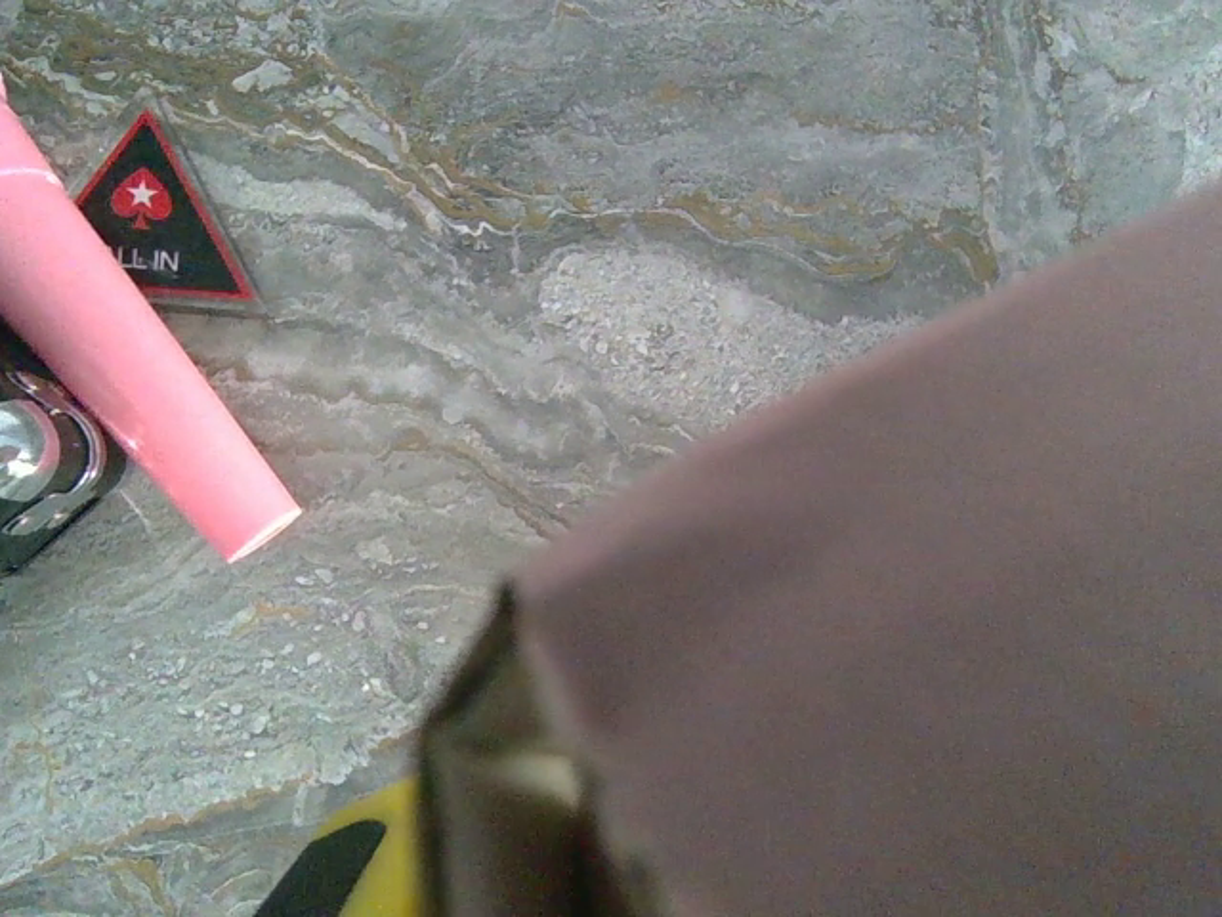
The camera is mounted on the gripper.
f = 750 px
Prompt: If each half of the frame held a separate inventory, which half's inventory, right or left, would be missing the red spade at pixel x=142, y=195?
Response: right

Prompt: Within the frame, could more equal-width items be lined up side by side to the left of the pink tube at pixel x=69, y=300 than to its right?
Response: no

